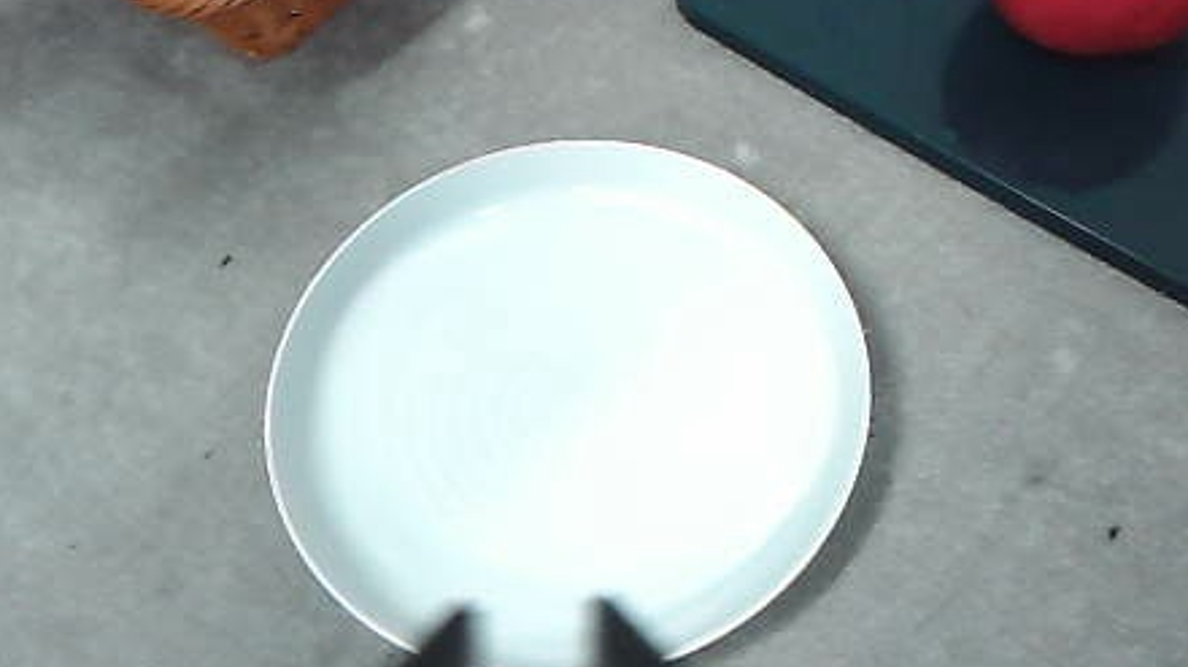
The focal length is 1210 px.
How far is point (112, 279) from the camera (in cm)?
44.0
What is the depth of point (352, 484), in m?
0.378
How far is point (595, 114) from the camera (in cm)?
44.4
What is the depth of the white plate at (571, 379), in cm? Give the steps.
Real size ≈ 18.3 cm
Edge pixels: (274, 480), (861, 337)
Size in pixels = √((861 - 274)² + (480 - 337)²) = 604 px
Distance = focal length · real size / size in pixels = 1210 · 18.3 / 604 = 36.7 cm
